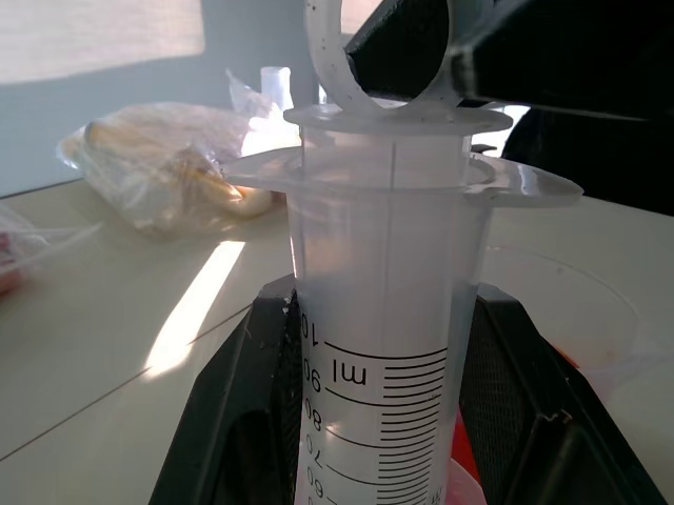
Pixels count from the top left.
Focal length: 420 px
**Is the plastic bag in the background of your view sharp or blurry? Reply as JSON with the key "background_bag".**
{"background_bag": "blurry"}

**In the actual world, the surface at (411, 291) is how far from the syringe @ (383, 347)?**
11 millimeters.

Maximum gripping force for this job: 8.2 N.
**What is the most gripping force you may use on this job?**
8.2 N

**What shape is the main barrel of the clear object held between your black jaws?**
A cylinder

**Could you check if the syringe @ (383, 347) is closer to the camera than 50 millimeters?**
Nope.

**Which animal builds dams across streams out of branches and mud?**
The beaver

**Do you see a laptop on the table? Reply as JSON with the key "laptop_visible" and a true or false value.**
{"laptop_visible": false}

